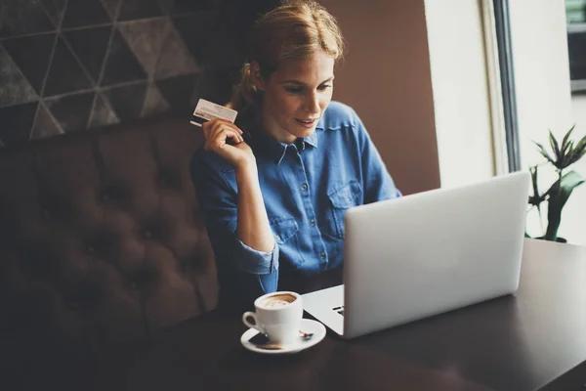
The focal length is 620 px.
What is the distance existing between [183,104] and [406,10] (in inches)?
26.7

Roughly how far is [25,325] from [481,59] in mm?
1394

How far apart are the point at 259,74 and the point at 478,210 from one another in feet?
2.02

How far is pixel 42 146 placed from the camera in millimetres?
1476

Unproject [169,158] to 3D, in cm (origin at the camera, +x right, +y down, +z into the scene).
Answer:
(-32, -9, 161)

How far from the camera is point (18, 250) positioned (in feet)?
4.76

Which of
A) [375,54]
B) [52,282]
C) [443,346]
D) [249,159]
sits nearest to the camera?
[443,346]

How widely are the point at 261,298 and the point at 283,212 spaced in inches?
17.9

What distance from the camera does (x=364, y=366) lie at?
80 centimetres

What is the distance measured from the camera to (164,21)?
1.75m

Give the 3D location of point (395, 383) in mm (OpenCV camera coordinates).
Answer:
(122, 225, 746)

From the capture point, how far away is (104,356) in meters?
0.93

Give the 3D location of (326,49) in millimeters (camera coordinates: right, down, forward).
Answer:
(67, -289, 1233)

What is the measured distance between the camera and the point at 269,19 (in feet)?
4.22

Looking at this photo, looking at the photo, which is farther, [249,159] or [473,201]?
[249,159]

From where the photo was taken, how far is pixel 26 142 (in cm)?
150

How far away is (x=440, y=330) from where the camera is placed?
2.89ft

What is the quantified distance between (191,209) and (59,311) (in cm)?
41

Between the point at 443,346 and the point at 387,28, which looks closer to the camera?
the point at 443,346

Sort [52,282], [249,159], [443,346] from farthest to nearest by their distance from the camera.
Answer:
[52,282]
[249,159]
[443,346]

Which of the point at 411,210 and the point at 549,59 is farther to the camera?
the point at 549,59

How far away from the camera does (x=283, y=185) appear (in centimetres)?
135

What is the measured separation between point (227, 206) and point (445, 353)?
1.90 feet
